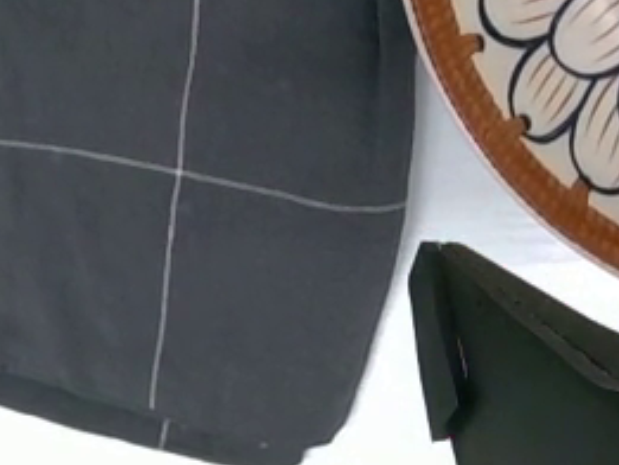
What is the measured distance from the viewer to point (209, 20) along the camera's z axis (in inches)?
9.11

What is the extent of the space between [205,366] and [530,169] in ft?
0.370

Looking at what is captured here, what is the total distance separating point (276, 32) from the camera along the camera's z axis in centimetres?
23.1

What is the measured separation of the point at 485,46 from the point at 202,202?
87mm

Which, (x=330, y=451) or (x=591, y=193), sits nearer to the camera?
(x=591, y=193)

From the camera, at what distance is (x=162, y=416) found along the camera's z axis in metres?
0.281

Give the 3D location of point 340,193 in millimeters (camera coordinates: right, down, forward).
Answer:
(8, -11, 248)

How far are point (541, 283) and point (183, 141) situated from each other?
0.103 meters

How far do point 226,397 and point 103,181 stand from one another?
0.243ft

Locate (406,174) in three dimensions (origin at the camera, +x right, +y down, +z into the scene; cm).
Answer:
(2.4, -1.5, 24.4)

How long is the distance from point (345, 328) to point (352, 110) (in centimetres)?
6.4

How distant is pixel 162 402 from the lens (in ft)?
0.916

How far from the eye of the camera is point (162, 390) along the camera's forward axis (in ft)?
0.910

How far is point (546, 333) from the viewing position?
0.108m

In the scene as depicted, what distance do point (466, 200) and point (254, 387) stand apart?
8.1 cm

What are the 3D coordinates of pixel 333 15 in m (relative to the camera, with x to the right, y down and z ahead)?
(0.006, -0.054, 0.228)

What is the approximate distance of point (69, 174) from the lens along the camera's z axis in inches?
9.89

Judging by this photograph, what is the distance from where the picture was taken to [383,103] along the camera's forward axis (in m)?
0.237

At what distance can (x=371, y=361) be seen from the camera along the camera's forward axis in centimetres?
27.6
